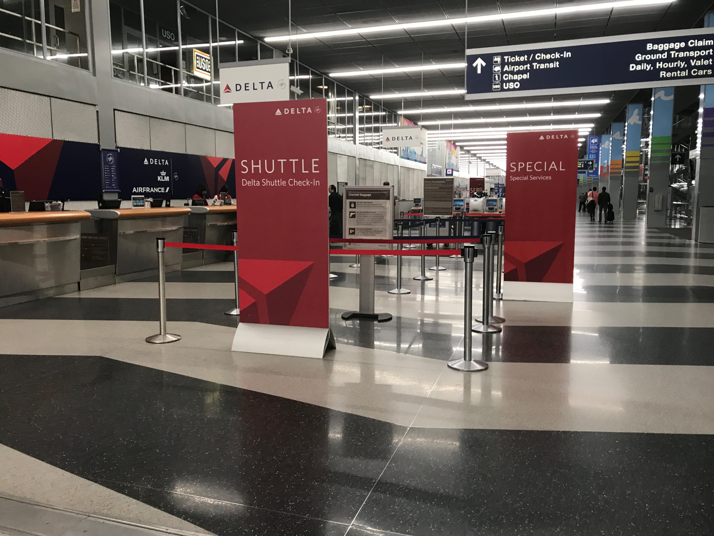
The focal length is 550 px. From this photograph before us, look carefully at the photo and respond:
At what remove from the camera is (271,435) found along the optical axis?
3.13 m

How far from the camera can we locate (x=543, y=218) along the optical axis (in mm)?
6957

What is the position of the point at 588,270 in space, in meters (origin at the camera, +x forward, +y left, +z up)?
(10.17, -4.28, -0.04)

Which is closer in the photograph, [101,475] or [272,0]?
[101,475]

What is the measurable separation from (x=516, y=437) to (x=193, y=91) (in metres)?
14.8

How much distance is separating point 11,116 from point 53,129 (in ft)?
2.96

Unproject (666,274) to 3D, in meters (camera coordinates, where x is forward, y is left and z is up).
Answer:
(9.49, -5.33, -0.11)

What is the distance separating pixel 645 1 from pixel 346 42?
8228 millimetres

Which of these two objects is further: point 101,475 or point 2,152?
point 2,152

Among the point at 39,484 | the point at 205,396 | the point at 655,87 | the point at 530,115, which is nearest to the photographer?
the point at 39,484

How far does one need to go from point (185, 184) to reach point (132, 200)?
10.8 feet

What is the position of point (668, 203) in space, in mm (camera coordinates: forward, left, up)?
(25141, -14208, 2963)

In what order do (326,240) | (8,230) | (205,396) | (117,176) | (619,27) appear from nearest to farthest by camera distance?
(205,396)
(326,240)
(8,230)
(117,176)
(619,27)

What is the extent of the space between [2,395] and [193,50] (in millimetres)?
13663

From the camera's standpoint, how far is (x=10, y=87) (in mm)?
9672

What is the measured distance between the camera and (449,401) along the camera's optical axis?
3.63 metres

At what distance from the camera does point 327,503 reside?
2393mm

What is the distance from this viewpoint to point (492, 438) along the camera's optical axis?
3.05 meters

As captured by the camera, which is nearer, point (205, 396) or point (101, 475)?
point (101, 475)

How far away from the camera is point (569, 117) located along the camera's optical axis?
99.7 feet

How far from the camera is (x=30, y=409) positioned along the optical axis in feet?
11.6

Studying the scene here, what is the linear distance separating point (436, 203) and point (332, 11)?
5644 mm

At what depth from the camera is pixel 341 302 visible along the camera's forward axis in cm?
718
